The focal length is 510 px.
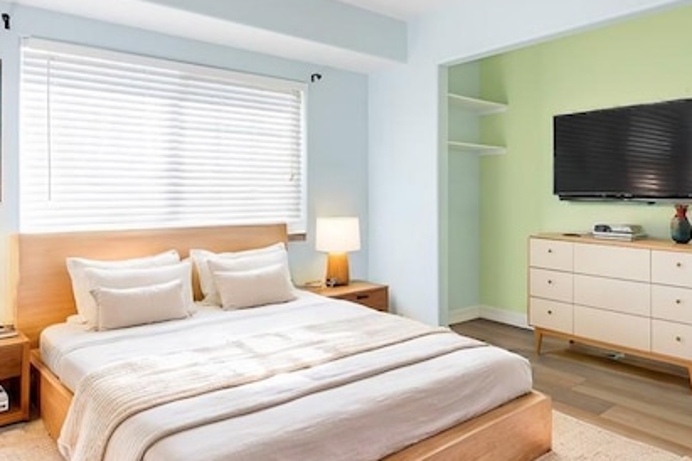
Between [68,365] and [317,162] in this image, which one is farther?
[317,162]

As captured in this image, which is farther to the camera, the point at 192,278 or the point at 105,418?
the point at 192,278

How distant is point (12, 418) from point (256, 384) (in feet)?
5.39

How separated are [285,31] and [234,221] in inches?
57.7

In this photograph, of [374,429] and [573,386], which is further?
[573,386]

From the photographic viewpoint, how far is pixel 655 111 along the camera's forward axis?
371 cm

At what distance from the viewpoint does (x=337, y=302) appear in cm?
345

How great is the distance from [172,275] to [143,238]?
1.39ft

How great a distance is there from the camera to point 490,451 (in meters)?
2.24

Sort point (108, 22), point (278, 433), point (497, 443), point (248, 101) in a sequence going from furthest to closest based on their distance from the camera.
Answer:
point (248, 101), point (108, 22), point (497, 443), point (278, 433)

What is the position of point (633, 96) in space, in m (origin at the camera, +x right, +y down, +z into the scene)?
(2.29, -1.07, 3.92)

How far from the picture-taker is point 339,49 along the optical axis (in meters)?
3.80

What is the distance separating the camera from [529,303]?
4.16 m

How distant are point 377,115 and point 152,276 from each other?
2.45 m

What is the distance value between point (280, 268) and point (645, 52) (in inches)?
128

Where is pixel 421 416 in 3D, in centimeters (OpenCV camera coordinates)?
(30, 73, 206)

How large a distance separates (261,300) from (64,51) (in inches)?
77.7

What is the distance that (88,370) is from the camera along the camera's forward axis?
229 cm

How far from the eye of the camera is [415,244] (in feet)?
14.0

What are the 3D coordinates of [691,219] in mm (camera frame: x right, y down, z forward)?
(2518, -86, 3658)

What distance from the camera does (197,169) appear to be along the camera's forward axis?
12.2 ft

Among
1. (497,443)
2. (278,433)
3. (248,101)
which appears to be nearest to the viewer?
(278,433)

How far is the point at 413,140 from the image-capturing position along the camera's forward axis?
4206 millimetres
